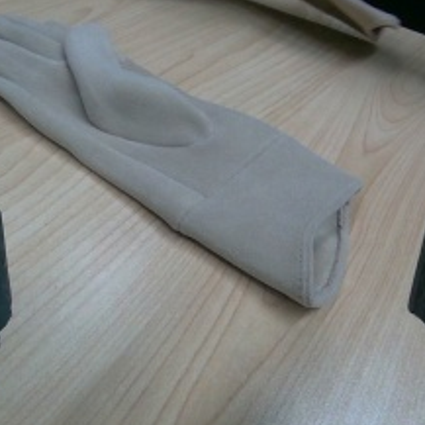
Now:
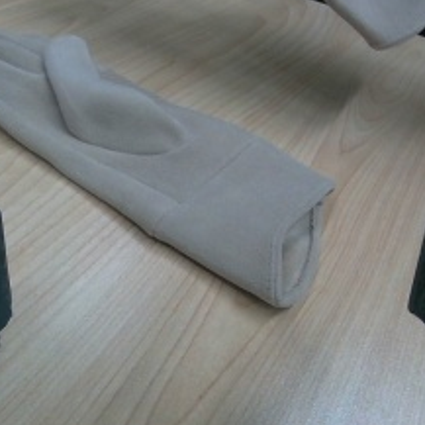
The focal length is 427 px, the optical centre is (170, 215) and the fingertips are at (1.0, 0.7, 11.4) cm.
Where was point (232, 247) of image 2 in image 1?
[260, 244]
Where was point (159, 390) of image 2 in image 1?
[187, 390]
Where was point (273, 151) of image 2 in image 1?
[299, 148]
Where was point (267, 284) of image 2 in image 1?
[298, 283]
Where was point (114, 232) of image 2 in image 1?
[137, 224]
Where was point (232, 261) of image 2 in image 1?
[260, 258]
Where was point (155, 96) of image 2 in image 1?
[177, 89]
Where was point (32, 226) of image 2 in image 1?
[51, 216]
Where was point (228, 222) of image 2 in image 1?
[255, 218]
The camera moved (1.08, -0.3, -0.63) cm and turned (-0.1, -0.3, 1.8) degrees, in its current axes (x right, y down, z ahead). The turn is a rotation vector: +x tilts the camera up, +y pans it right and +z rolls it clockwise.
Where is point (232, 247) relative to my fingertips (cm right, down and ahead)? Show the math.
Same point in image 1: (260, 244)
Lens distortion: small
Without the rotation = (260, 244) rotated by (0.1, 0.3, -1.8) degrees = (263, 240)
Disparity in x = 263 − 232 = 31 px
Pixels from centre = 263 − 170 = 93 px
Depth = (focal length × move right − pixels from centre × move ahead) / disparity = (427 × 1.08 − 93 × (-0.63)) / 31 = (461.16 − (-58.59)) / 31 = 519.75 / 31 = 16.8 cm
Right of the camera = (x − centre x) × depth / focal length = (232 − 170) × 16.8 / 427 = 2.4 cm
Down from the camera = (y − centre y) × depth / focal length = (247 − 215) × 16.8 / 427 = 1.3 cm
From the fingertips = (right, down, depth) − fingertips = (2.4, 1.3, 16.8) − (1.0, 0.7, 11.4) = (1.4, 0.6, 5.4) cm
Between the fingers? no
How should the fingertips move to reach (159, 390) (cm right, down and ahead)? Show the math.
Same point in image 1: (187, 390)
Lens distortion: small
Without the rotation = (187, 390) rotated by (0.1, 0.3, -1.8) degrees = (195, 389)
Disparity in x = 195 − 159 = 36 px
Pixels from centre = 195 − 170 = 25 px
Depth = (focal length × move right − pixels from centre × move ahead) / disparity = (427 × 1.08 − 25 × (-0.63)) / 36 = (461.16 − (-15.75)) / 36 = 476.91 / 36 = 13.2 cm
Right of the camera = (x − centre x) × depth / focal length = (159 − 170) × 13.2 / 427 = -0.3 cm
Down from the camera = (y − centre y) × depth / focal length = (390 − 215) × 13.2 / 427 = 5.4 cm
From the fingertips = (right, down, depth) − fingertips = (-0.3, 5.4, 13.2) − (1.0, 0.7, 11.4) = (-1.3, 4.7, 1.8) cm
Between the fingers? no
